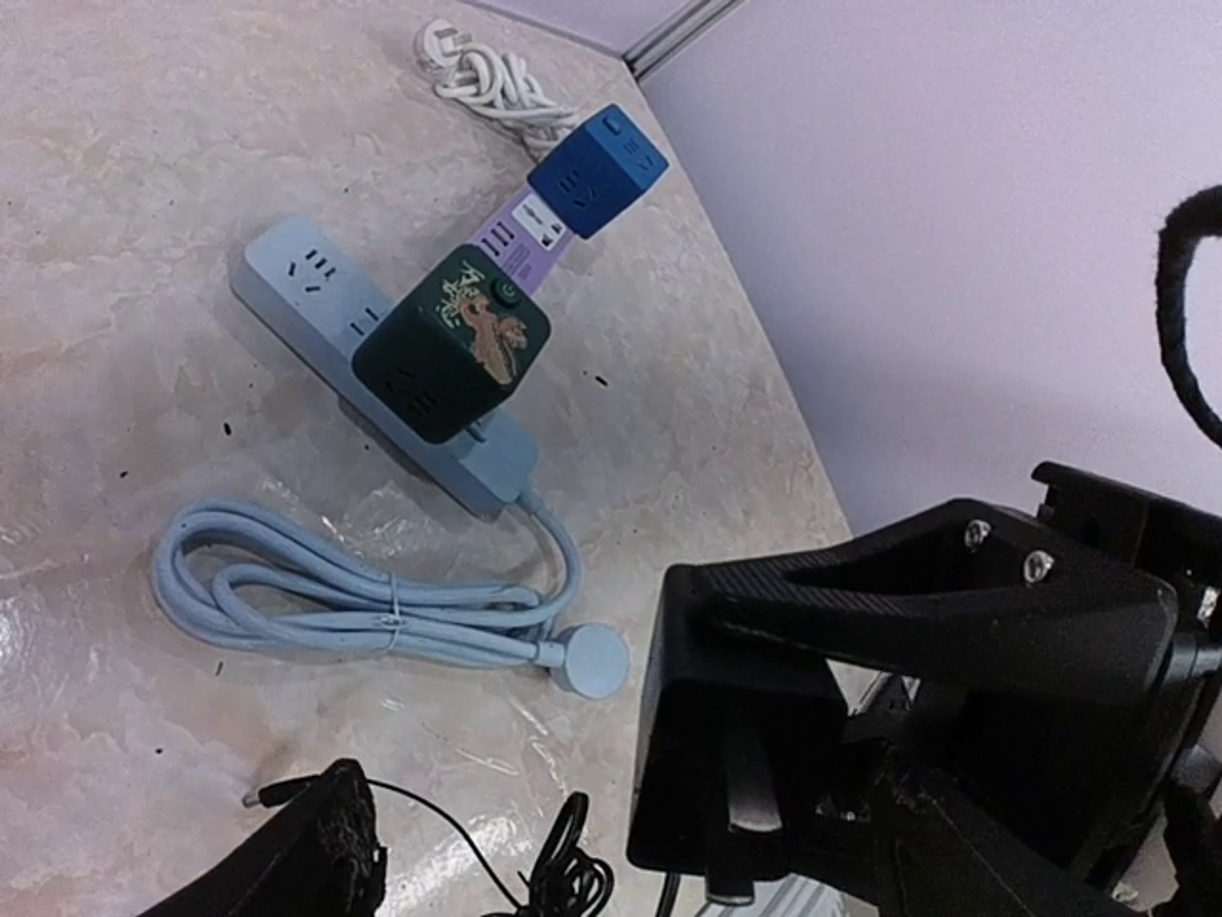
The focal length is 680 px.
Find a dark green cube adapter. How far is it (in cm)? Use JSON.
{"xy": [451, 344], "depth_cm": 24.8}
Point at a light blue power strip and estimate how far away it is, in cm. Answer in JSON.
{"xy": [306, 306], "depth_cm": 27.2}
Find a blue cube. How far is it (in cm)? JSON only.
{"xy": [596, 169], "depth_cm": 39.1}
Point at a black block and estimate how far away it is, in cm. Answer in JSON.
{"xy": [755, 736], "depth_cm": 8.6}
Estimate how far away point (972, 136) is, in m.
0.550
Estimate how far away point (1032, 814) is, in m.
0.100
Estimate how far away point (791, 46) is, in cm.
64.2
